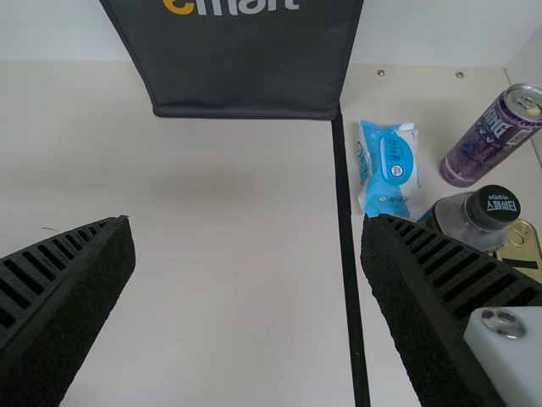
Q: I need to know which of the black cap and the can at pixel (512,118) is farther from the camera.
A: the can
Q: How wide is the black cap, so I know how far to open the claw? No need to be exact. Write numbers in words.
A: four centimetres
